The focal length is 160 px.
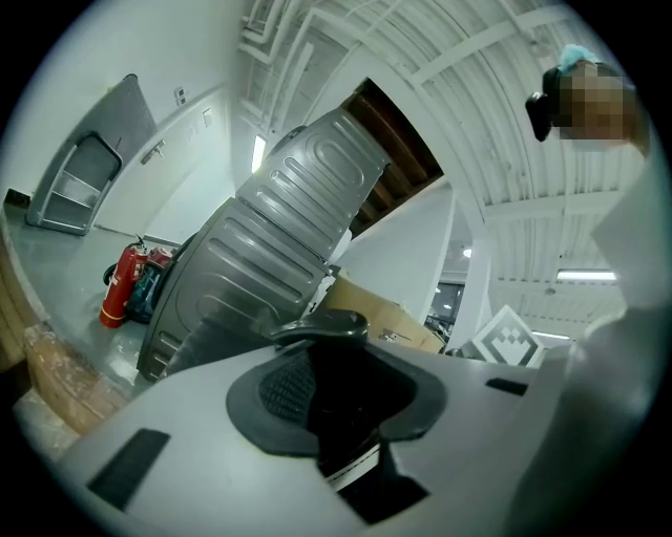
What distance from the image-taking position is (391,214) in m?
1.90

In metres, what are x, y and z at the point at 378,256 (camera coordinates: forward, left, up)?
(1.787, -0.521, 0.083)

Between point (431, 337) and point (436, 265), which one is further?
point (436, 265)

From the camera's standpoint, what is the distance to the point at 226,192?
3.21 m

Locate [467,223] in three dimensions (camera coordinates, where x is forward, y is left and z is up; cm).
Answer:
(162.1, -170.0, 50.3)

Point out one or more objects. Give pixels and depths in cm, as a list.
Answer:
- dark soap dispenser [338,324]: 9.0 cm

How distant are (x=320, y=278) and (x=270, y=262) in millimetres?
223

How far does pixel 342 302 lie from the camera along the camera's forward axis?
78.6cm

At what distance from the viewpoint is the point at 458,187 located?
1332mm

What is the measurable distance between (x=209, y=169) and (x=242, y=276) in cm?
290.9

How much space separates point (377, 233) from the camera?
6.818 feet

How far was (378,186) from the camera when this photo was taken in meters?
1.72

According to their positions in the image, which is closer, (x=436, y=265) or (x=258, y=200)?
(x=258, y=200)

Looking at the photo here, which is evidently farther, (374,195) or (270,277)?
(374,195)

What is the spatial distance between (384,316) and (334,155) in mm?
777

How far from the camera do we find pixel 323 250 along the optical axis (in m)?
0.69

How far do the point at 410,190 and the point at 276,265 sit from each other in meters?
1.80

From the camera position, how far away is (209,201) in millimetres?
2725
